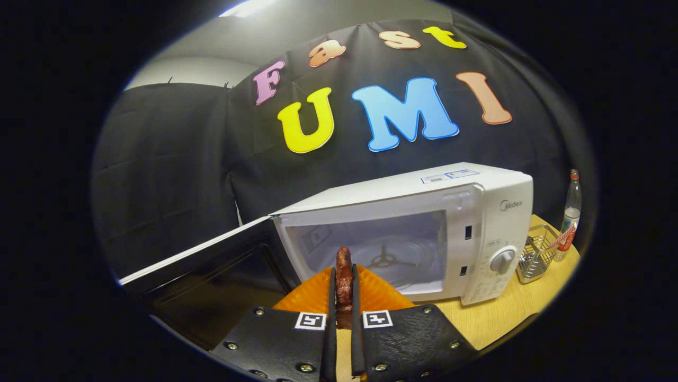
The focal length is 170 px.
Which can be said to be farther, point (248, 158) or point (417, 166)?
point (248, 158)

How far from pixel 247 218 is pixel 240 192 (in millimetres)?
181

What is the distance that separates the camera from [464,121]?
0.439 meters

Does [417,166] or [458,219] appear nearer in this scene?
[458,219]

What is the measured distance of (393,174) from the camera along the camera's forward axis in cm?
58.5

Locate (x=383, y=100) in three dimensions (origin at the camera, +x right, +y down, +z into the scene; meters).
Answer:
(0.144, -0.417, 0.538)

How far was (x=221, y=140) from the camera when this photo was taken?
0.859 m

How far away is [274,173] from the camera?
79.7 centimetres

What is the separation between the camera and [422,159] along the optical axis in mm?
532

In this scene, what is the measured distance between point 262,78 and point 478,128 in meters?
1.214

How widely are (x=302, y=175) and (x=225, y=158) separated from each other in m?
0.606

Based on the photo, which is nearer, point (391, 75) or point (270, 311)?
point (270, 311)

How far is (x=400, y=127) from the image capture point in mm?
538

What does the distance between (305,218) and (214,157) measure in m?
1.007

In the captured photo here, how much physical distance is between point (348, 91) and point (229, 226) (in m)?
1.017

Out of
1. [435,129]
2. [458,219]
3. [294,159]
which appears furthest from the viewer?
[294,159]

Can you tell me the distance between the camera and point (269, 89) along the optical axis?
2.483ft

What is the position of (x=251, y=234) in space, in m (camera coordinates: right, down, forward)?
(-0.134, 0.060, 0.222)

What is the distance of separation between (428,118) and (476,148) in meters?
0.208

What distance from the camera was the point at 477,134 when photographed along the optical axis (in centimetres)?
42.8

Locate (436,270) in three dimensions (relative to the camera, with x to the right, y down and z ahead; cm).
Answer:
(17.7, 15.9, 27.2)

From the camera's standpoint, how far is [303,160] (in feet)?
2.372

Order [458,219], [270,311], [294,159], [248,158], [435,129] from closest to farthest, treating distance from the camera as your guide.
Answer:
[270,311] → [458,219] → [435,129] → [294,159] → [248,158]
